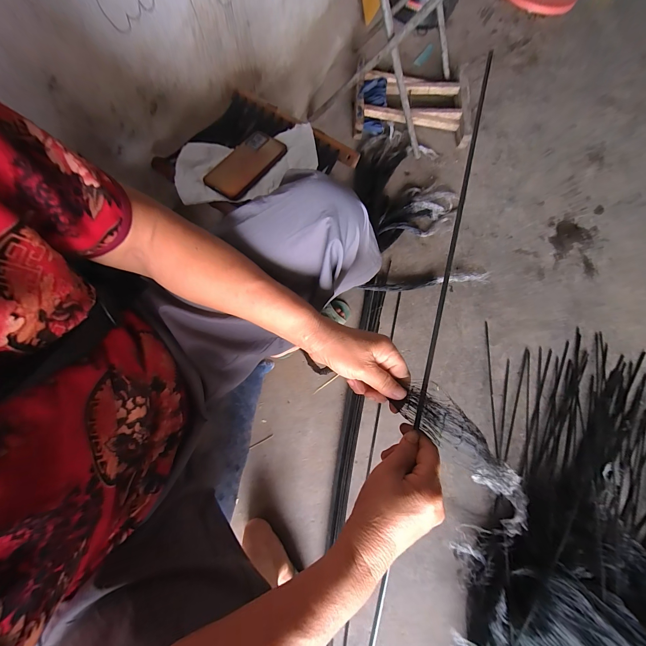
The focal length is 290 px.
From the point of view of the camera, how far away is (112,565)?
0.28 m

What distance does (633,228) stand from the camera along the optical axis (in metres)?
0.88

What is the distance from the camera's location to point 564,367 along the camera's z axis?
0.74 meters

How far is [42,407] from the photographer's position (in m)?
0.20

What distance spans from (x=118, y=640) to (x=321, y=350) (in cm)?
30.9

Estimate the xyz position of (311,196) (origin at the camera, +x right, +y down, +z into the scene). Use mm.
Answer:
(-12, -137, 311)

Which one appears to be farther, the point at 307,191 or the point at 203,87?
the point at 203,87

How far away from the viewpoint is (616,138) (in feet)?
3.21

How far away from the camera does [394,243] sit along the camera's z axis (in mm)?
818

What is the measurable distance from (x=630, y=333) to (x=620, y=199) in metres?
0.45

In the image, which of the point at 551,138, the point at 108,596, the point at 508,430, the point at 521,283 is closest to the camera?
the point at 108,596

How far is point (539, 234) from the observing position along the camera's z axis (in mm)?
853

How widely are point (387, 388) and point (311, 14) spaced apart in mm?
1170

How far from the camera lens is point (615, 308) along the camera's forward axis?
2.606 feet

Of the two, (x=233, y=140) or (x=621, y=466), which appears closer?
(x=233, y=140)

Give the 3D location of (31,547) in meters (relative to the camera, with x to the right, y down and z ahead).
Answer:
(-0.166, 0.127, 0.163)

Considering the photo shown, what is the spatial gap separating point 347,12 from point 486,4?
57.8 cm

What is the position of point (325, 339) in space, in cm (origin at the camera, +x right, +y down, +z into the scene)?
(0.2, 1.7, 29.5)

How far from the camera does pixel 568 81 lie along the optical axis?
3.429 ft

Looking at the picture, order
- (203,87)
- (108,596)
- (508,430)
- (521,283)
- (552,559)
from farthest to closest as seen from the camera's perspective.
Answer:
(521,283), (508,430), (203,87), (552,559), (108,596)

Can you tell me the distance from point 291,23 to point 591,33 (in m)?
1.22

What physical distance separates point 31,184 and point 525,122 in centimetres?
132.7

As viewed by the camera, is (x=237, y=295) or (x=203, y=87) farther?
(x=203, y=87)
